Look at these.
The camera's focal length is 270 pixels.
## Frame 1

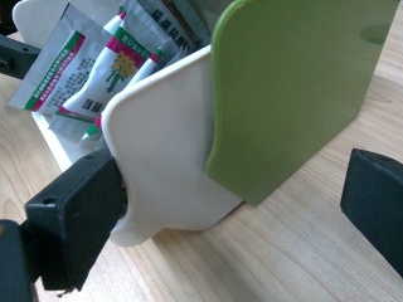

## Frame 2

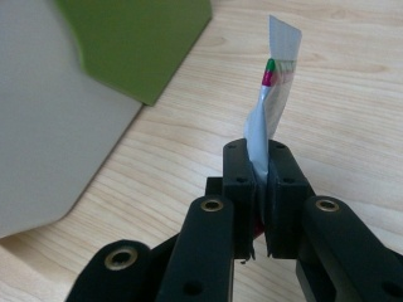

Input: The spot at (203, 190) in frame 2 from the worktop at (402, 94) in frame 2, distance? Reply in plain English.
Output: Roughly 0.155 m.
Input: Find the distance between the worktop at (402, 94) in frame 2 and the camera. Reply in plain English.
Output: Around 0.180 m.
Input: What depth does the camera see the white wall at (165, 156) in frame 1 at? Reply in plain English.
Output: Estimated at 0.096 m.
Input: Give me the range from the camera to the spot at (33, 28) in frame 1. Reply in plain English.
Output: The camera is 0.167 m from the spot at (33, 28) in frame 1.
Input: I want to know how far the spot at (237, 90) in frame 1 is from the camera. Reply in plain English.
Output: Roughly 0.101 m from the viewpoint.
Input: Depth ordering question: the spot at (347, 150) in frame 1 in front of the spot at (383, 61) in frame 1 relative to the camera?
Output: yes
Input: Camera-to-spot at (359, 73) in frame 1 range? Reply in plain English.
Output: 0.169 m from the camera.
